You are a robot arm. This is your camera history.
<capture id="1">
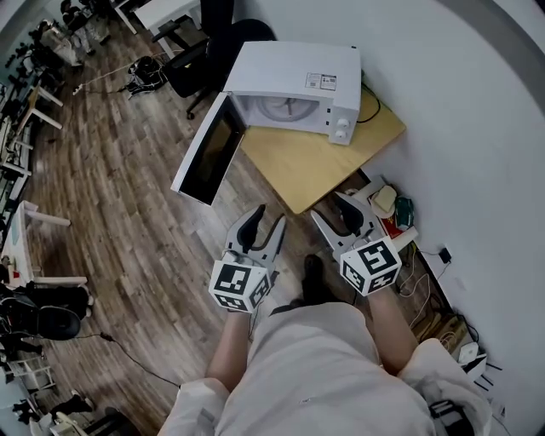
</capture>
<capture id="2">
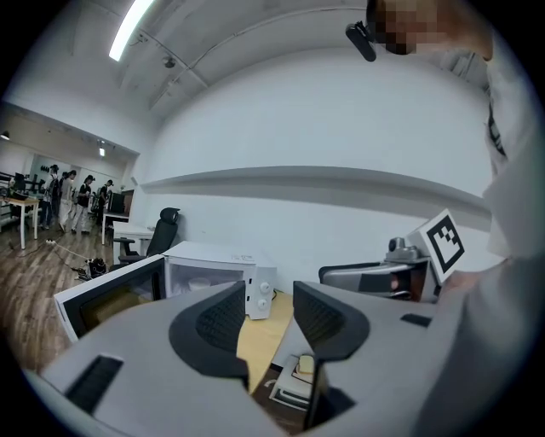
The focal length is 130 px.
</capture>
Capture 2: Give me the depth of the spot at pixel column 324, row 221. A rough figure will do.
72 cm

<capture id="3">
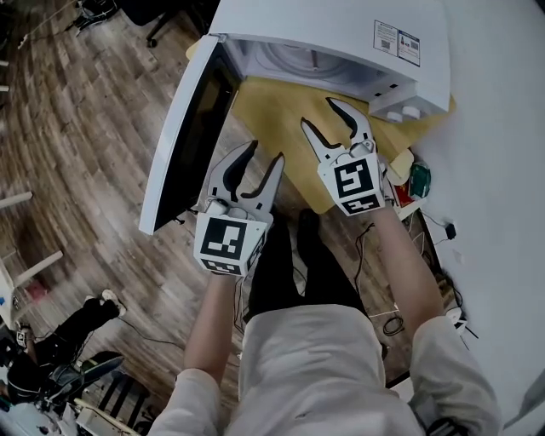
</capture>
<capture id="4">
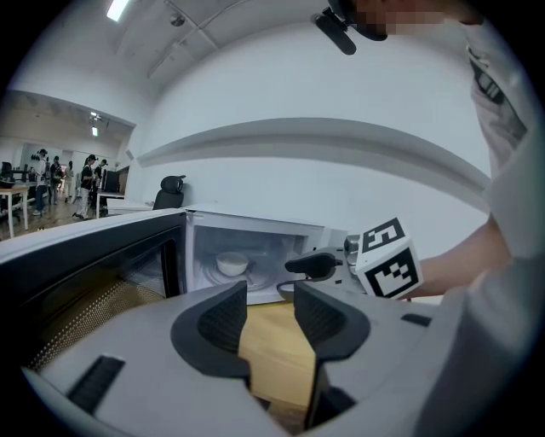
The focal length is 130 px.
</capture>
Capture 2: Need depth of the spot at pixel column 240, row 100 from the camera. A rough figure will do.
94 cm

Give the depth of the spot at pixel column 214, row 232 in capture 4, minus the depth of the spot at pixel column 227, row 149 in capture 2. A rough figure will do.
-38 cm

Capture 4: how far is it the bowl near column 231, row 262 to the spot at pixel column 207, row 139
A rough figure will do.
107 cm

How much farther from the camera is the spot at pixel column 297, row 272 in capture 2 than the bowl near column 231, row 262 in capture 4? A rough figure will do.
39 cm

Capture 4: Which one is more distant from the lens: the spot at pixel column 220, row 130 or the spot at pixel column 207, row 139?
The spot at pixel column 207, row 139

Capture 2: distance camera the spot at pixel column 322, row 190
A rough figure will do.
74 cm

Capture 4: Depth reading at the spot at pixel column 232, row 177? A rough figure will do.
88 cm

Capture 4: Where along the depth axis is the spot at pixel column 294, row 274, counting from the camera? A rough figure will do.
38 cm

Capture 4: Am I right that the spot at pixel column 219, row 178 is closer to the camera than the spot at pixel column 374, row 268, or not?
No

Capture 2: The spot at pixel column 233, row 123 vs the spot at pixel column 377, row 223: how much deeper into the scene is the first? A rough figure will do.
31 cm

